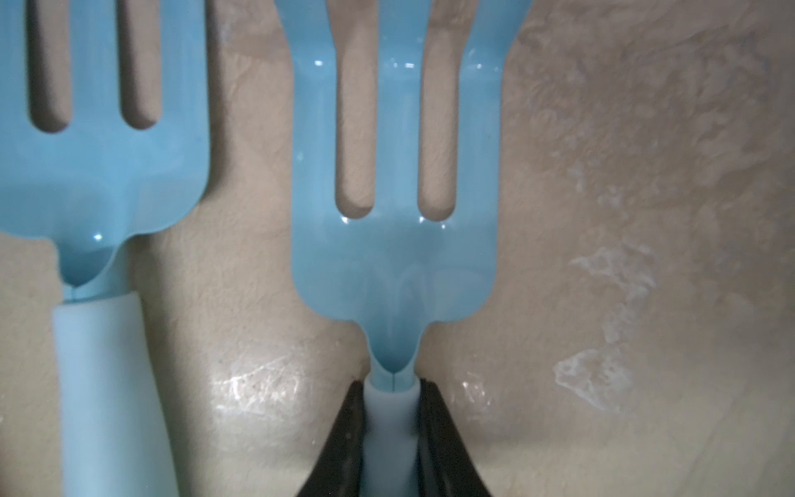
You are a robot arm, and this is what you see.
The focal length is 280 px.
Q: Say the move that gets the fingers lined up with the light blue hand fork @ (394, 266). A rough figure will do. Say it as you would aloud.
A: left by zero centimetres, up by four centimetres
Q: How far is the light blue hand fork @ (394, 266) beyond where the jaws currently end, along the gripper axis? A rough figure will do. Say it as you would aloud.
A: two centimetres
